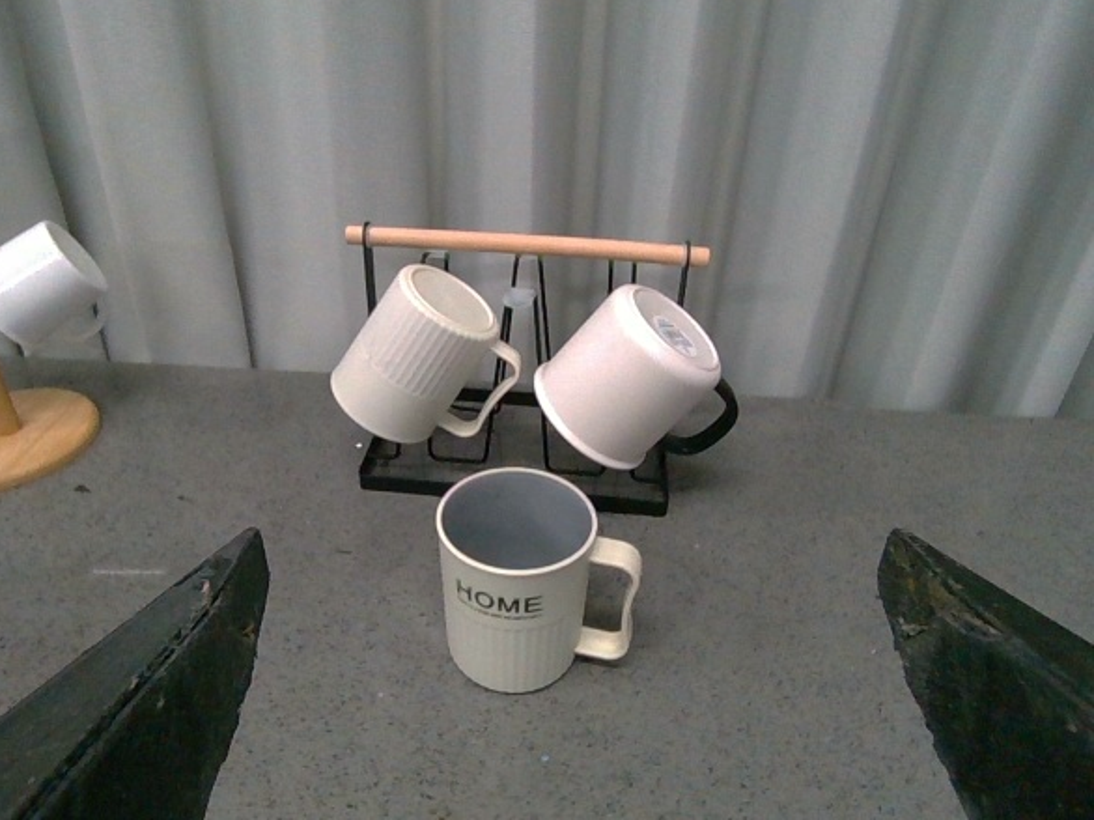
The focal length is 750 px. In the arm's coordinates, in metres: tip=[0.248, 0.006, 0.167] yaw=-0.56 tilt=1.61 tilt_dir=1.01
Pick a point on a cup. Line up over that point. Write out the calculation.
Cup: at (516, 602)
Where the gripper would land: below the picture
Error right in the picture ≈ -0.002 m
Error up in the picture ≈ 0.193 m
Picture right, in the arm's axes = (cos(yaw), sin(yaw)) = (cos(-0.56), sin(-0.56)) = (0.847, -0.531)
Picture up, in the arm's axes = (-sin(yaw), cos(yaw)) = (0.531, 0.847)
Move = error right * picture right + error up * picture up = -0.002 * (0.847, -0.531) + 0.193 * (0.531, 0.847) = (0.101, 0.165) m
Target = tip + move = (0.248, 0.006) + (0.101, 0.165) = (0.349, 0.171) m
Length of the move = sqrt(0.101^2 + 0.165^2) = 0.193 m
Lined up to begin with (within 0.02 m)? 0.193 >= 0.02, so no
